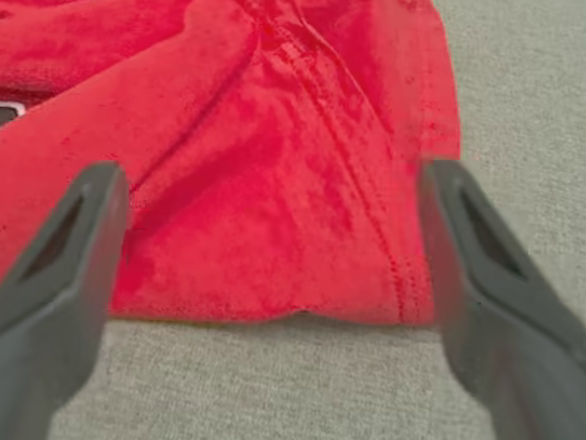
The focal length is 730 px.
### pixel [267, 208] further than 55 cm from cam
no

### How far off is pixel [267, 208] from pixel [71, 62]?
8.8 cm

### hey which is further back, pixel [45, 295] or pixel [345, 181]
pixel [345, 181]

